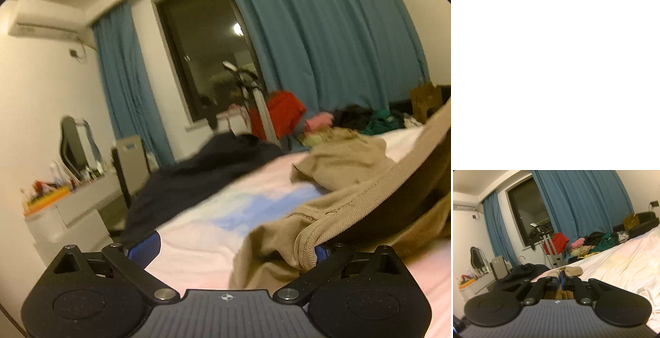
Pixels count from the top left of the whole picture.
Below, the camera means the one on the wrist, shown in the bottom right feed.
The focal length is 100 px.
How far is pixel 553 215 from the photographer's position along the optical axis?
155.1 cm

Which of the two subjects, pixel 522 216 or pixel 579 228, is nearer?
pixel 579 228

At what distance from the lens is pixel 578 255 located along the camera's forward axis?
4.210 feet

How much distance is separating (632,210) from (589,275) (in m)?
1.849

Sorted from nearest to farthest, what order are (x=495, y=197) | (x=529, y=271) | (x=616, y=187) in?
(x=529, y=271) → (x=616, y=187) → (x=495, y=197)

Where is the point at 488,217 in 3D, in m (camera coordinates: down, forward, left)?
(-0.713, 1.665, 1.567)

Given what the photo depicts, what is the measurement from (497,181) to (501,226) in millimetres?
1063

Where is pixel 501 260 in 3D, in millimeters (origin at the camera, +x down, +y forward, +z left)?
(182, 1375, 913)

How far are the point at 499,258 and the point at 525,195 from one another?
4.559 ft

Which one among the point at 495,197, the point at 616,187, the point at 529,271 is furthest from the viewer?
the point at 495,197

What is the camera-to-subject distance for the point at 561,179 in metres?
1.400

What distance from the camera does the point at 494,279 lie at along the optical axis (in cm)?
119.2

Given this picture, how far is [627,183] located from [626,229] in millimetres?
941

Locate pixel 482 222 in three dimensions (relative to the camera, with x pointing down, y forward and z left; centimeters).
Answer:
(-60.6, 160.6, 167.5)

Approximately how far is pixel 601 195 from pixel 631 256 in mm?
1463

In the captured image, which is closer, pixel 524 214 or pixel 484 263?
pixel 484 263

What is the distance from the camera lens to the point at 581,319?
39 mm

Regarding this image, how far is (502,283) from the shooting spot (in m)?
0.568

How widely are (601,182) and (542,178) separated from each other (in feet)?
3.654

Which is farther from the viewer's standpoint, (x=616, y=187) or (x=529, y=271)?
(x=616, y=187)

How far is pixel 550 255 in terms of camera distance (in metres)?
1.406

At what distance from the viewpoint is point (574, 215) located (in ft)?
5.016

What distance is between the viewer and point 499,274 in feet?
4.005
